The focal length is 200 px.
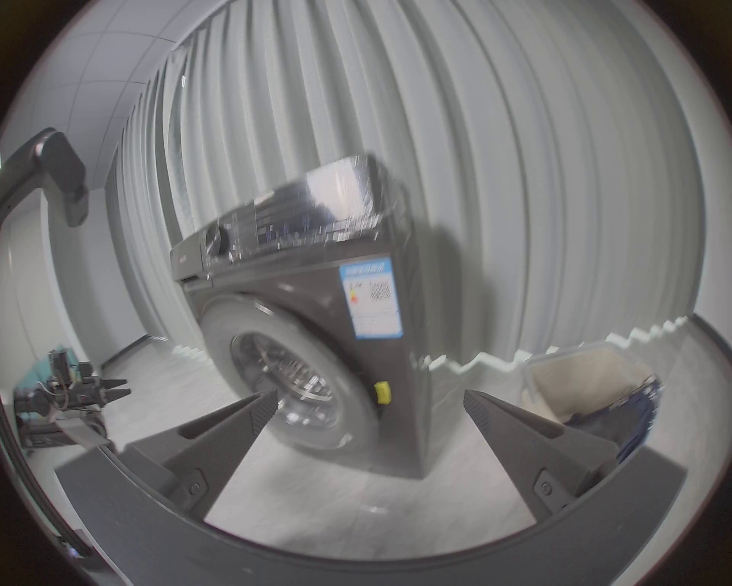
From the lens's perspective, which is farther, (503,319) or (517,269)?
(503,319)

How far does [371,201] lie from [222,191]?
1.19 meters

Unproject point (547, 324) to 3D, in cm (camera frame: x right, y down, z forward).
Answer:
(80.9, 14.3, 69.0)

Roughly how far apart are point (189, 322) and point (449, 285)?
6.397 feet

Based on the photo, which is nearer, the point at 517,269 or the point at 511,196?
the point at 511,196

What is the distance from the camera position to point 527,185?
0.56 m

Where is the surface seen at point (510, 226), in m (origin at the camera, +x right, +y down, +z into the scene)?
(0.538, -0.246, 0.621)

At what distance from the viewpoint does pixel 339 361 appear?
27.2 cm

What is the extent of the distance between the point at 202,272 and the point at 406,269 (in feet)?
1.33

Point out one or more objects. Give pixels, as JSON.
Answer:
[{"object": "machine", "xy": [305, 320]}, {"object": "basket", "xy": [583, 374]}, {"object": "clothes", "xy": [621, 415]}]

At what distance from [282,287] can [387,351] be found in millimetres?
185

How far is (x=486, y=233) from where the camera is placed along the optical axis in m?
0.71

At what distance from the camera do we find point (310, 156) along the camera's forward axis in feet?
2.42

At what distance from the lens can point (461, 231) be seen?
2.172ft

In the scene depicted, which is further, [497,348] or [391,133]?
[497,348]

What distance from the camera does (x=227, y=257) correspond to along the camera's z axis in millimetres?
298

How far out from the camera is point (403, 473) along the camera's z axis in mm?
468

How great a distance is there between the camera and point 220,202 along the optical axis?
36.22 inches
